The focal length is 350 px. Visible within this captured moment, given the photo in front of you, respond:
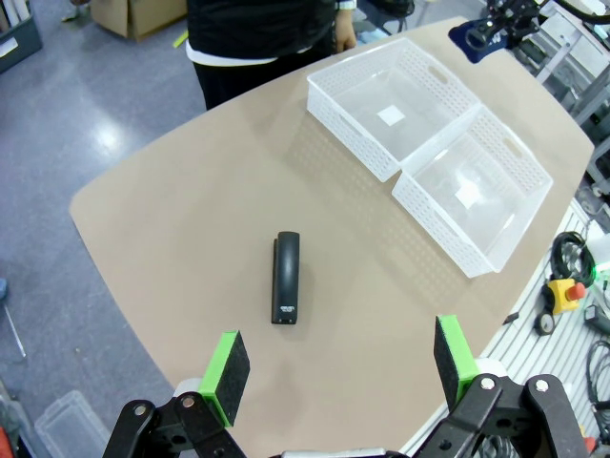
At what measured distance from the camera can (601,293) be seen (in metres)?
0.711

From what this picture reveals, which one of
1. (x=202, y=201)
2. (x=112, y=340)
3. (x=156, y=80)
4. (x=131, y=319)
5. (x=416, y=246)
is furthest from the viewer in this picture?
(x=156, y=80)

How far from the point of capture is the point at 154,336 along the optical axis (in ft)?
1.347

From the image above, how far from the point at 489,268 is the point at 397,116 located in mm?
338

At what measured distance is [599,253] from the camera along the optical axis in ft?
2.353

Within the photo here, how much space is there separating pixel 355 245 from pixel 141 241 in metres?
0.314

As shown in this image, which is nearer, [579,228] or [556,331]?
[556,331]

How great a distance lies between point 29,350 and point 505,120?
1867 mm

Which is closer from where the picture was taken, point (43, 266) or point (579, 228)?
point (579, 228)

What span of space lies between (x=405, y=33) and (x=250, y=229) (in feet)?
2.194

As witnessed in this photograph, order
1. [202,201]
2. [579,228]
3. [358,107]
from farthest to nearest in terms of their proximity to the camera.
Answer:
[579,228] > [358,107] > [202,201]

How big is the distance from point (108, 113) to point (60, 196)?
1.759 ft

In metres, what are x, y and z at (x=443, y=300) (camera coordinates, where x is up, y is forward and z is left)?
(-0.102, 0.501, -0.214)

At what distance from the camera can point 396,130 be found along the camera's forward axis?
61.4 centimetres

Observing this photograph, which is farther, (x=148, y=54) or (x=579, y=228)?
(x=148, y=54)

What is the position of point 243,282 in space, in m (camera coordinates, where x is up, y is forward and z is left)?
(-0.066, 0.461, 0.084)

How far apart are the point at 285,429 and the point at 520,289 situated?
1.511 feet

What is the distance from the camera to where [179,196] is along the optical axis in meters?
0.492

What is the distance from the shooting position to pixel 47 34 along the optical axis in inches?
70.83

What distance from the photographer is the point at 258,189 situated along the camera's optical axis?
20.39 inches

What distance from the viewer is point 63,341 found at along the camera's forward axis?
3.710 feet

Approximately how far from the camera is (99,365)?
113.0 centimetres

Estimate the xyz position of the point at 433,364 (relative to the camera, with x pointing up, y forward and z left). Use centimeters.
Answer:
(-18.9, 45.8, -18.7)
